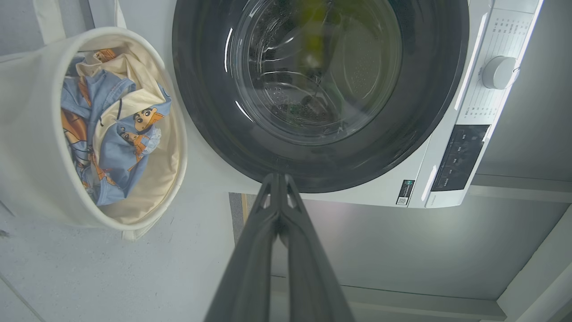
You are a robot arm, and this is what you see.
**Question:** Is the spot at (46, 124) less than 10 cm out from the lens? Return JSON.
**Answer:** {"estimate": false}

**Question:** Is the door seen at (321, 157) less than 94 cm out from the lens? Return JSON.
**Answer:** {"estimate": true}

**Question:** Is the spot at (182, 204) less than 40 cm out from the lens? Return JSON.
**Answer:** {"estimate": false}

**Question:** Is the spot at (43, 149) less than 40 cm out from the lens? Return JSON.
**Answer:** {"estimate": true}

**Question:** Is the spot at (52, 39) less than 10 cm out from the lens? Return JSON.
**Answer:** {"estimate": false}

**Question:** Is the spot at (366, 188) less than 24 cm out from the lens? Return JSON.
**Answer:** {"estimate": false}

